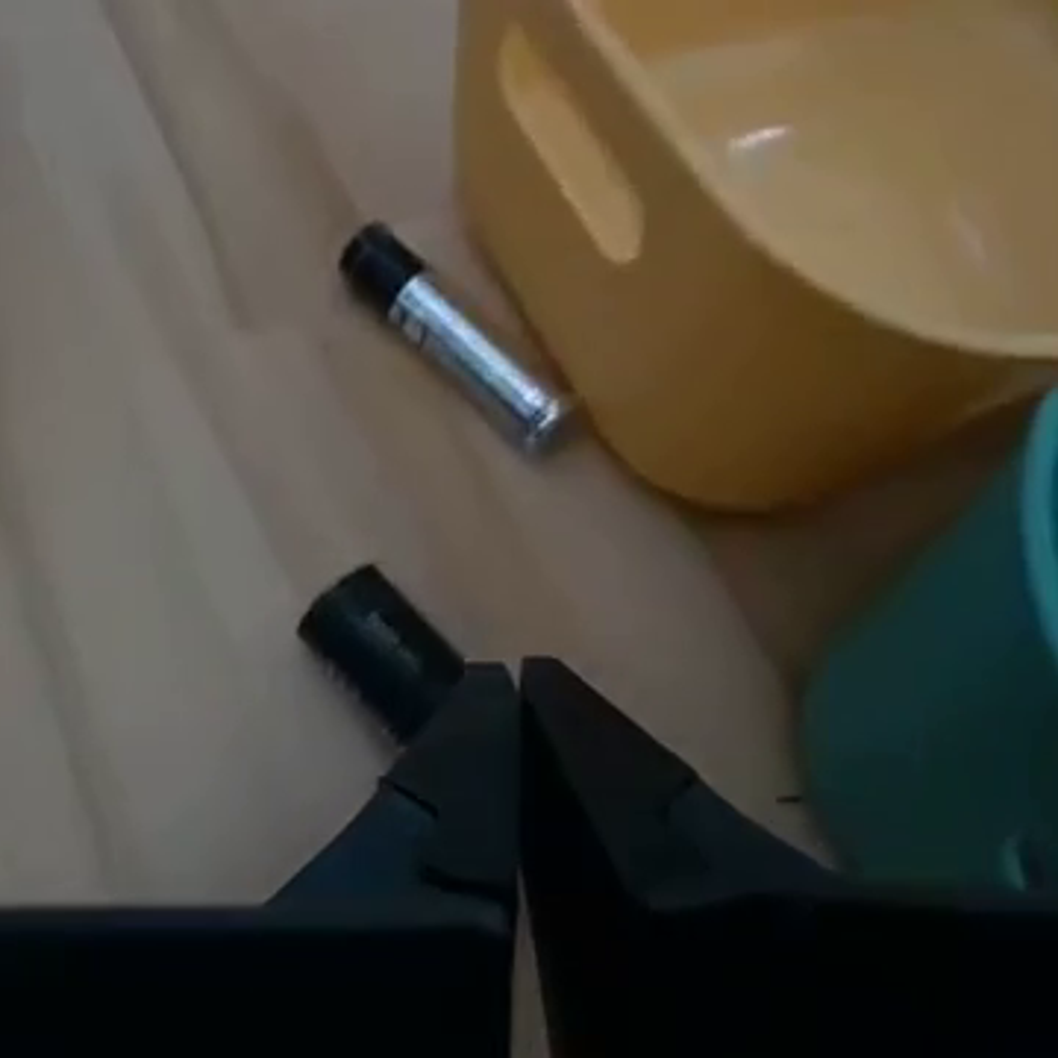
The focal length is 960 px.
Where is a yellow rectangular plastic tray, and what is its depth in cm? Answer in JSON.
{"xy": [836, 236], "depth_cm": 16.6}
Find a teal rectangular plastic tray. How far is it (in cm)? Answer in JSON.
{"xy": [1027, 706], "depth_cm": 7.9}
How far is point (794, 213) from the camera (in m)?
0.167
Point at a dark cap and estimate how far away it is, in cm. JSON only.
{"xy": [459, 351], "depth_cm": 14.4}
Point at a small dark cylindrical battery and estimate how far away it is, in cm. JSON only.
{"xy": [371, 639], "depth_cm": 12.3}
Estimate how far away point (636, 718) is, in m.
0.131
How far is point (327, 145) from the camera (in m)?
0.164
